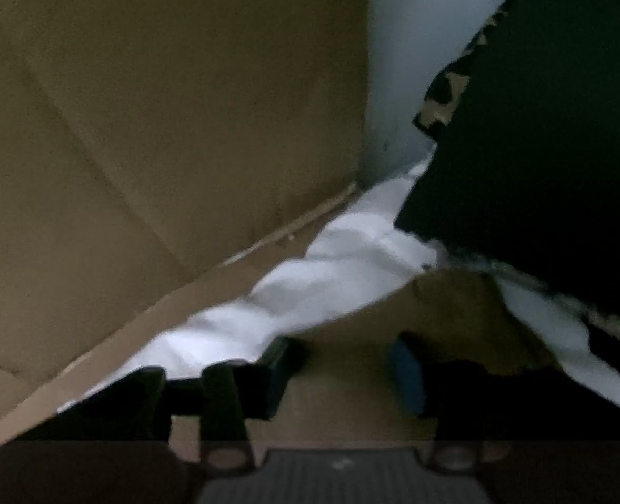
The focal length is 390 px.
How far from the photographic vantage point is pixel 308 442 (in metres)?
0.129

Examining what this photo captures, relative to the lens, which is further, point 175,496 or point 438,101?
point 438,101

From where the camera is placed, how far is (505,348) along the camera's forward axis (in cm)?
13.8

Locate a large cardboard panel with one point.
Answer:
(135, 91)

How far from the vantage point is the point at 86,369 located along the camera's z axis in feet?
0.537

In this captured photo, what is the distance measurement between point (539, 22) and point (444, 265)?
118mm

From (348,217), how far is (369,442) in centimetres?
10.4

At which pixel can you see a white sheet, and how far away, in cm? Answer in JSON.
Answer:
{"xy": [325, 269], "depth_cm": 16.7}

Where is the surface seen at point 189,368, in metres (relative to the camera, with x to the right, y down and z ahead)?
(-0.050, 0.048, 0.150)

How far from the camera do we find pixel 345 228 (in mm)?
181

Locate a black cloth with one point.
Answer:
[597, 154]

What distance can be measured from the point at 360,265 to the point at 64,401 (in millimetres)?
169

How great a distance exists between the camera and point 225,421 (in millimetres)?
73

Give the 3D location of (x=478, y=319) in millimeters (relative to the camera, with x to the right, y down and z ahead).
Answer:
(68, 28, 147)

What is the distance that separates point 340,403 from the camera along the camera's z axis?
5.29 inches

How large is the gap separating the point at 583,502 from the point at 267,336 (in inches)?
5.01

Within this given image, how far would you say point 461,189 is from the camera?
12.4cm

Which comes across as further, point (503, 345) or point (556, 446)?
point (503, 345)

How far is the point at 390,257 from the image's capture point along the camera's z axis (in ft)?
0.546

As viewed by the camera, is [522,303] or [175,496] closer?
[175,496]
